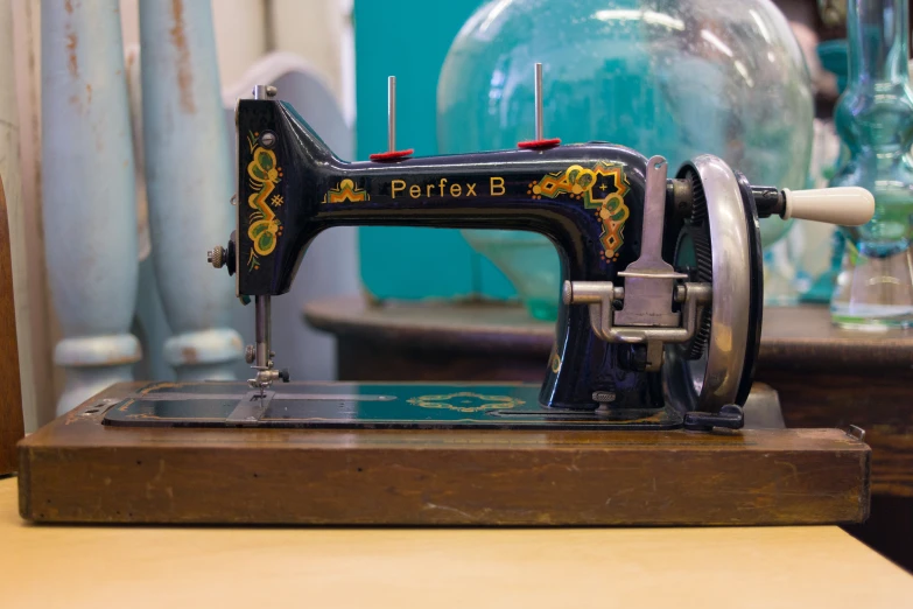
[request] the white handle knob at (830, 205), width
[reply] ~2.2 centimeters.
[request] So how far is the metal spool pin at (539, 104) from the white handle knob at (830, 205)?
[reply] ~19.8 centimeters.
